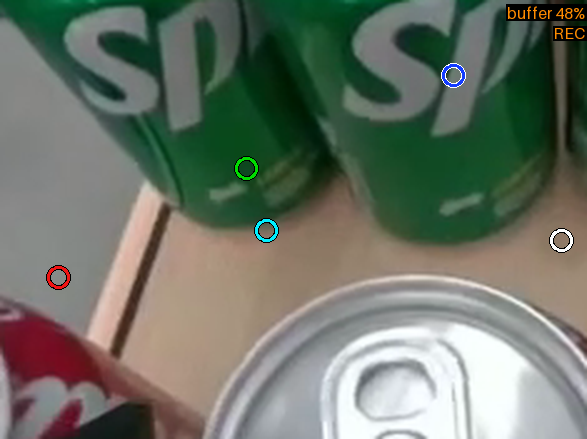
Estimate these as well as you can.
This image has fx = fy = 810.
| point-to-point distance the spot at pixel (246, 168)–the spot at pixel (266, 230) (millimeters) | 39 |
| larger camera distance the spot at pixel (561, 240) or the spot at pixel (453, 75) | spot at pixel (561, 240) |
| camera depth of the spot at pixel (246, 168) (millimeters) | 227 |
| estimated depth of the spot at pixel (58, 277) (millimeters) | 1394 |
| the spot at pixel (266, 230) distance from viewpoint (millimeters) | 261 |
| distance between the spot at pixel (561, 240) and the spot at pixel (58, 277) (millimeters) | 1259 |
